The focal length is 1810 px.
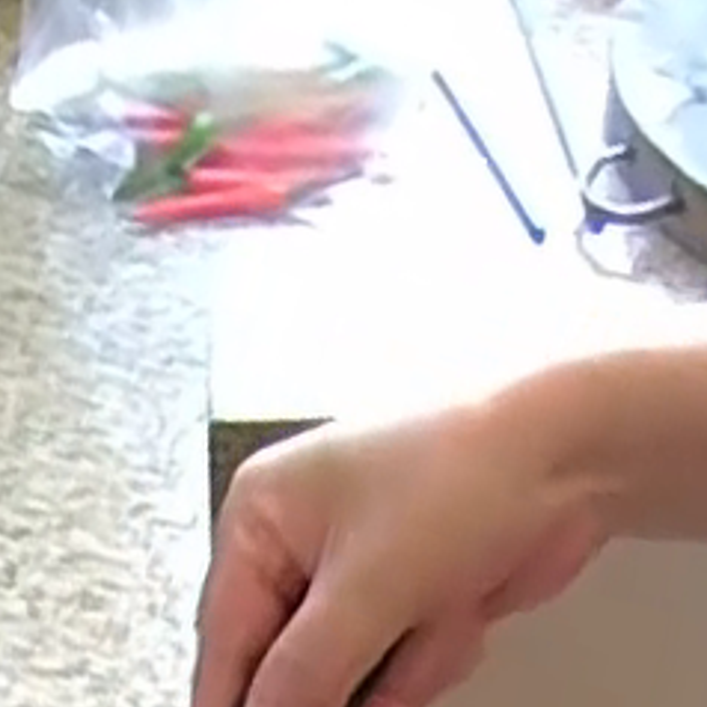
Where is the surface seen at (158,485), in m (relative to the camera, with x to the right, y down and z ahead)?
(-0.083, 0.056, 0.773)

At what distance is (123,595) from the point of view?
733 millimetres

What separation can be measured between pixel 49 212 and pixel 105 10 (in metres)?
0.11

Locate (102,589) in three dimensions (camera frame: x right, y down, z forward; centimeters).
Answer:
(-10.2, 9.5, 73.3)

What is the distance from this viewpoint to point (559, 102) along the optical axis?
0.96 m

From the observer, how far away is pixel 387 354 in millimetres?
899

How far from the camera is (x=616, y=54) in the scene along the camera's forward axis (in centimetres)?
97.3

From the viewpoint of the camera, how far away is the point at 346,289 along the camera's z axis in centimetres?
91.1

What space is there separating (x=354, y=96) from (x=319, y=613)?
21.69 inches

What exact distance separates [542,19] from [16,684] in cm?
51.6

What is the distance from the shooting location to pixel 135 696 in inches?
27.36

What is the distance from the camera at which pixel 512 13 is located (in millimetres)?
1031

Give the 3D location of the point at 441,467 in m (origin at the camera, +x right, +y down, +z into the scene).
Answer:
(0.021, 0.027, 0.444)

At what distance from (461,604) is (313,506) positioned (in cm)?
4.4

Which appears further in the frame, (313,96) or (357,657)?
(313,96)

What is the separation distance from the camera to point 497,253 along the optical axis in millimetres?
916

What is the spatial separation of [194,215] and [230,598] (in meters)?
0.47

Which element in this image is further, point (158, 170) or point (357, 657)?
point (158, 170)

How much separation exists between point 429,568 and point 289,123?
0.52 metres

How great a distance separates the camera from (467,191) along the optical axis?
934 mm
